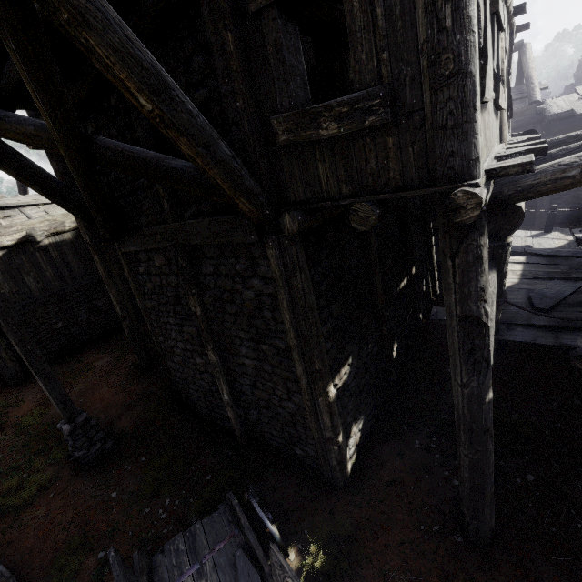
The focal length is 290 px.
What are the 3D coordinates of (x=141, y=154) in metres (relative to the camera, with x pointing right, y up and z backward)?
(-2.04, 1.86, -3.96)

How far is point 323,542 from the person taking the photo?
4.83m

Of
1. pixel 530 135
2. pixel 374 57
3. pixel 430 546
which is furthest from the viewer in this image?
pixel 530 135

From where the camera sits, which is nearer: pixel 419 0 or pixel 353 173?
pixel 419 0

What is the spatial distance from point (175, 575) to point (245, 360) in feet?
10.7

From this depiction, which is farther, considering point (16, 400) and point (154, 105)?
point (16, 400)

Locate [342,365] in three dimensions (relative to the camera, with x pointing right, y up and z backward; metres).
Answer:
(0.94, -1.36, -5.33)

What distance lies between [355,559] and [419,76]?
6.52 metres

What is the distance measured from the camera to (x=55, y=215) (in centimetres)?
1216

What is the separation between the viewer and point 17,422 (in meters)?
8.93

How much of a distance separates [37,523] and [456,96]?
10.1 metres

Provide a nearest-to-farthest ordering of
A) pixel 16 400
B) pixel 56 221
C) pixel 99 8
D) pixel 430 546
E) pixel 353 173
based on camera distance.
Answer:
pixel 99 8 → pixel 353 173 → pixel 430 546 → pixel 16 400 → pixel 56 221

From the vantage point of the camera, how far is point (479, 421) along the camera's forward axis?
11.7 ft

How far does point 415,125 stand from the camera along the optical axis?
9.20ft

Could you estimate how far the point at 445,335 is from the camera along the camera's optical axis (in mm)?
8805

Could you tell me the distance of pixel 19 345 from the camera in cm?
615

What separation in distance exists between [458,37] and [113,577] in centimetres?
872

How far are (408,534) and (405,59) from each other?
650 centimetres

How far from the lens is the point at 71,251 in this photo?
1261 centimetres

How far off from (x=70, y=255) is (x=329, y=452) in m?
13.3

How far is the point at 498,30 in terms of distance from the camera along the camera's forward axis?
5.01 m

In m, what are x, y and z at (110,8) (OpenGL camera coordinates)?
(-1.48, 2.31, -2.38)

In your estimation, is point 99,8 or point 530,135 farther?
point 530,135
